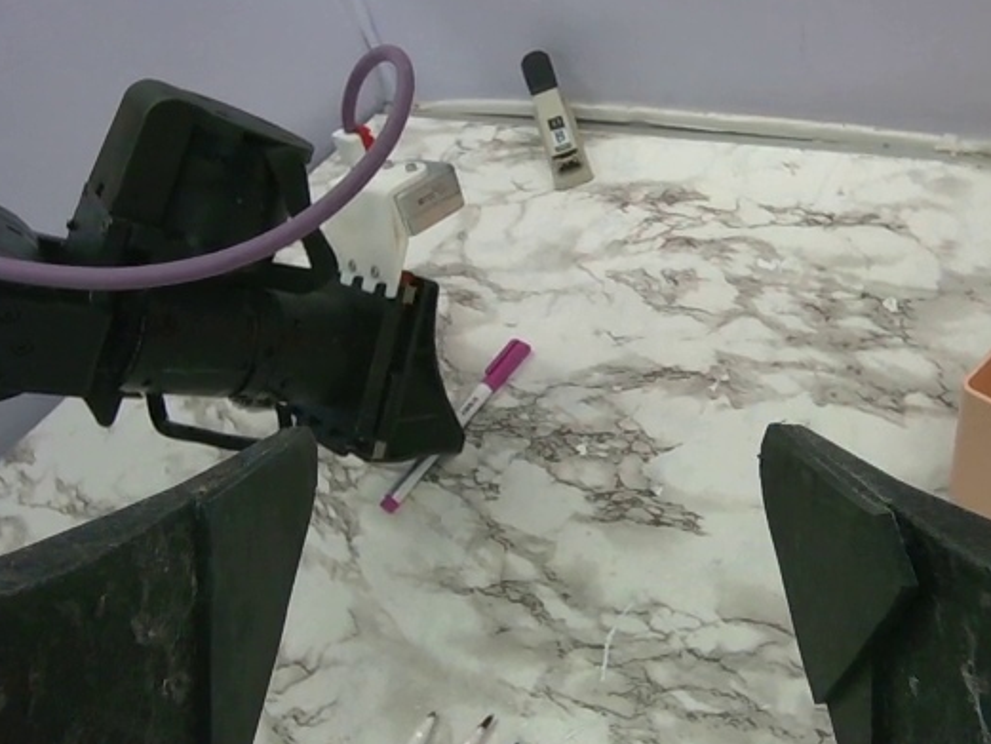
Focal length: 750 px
> Looking at this frame, how far are the fingertips from the purple-capped pen? Roughly is fine.
About 0.35 metres.
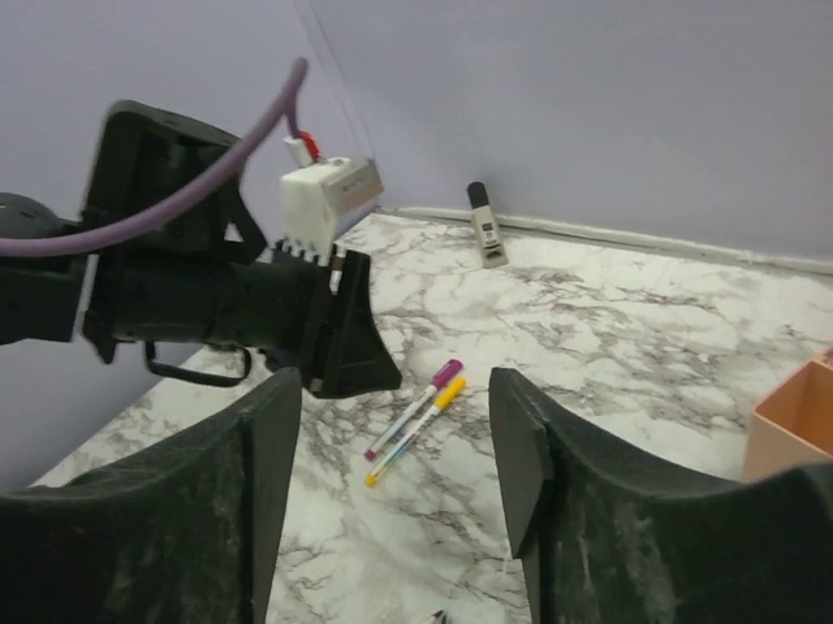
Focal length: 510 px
> Looking at this frame, how far are the fingertips from the purple-capped pen near 452,367? Roughly is fine.
About 0.40 metres.
